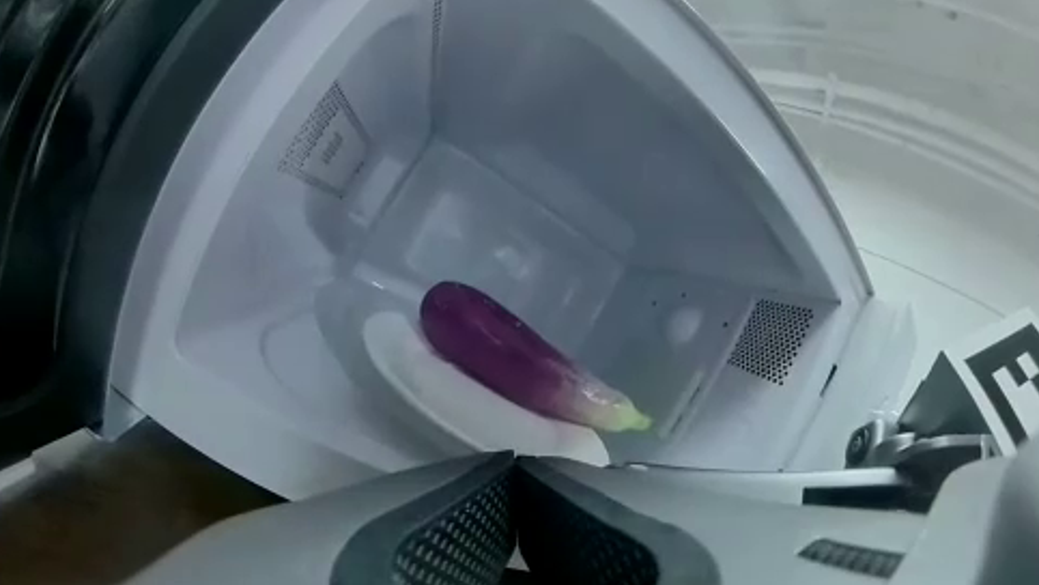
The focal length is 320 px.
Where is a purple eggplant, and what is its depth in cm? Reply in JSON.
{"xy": [472, 332], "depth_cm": 19.3}
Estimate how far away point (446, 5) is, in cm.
11.9
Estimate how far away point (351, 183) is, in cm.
25.6
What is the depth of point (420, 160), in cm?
31.3
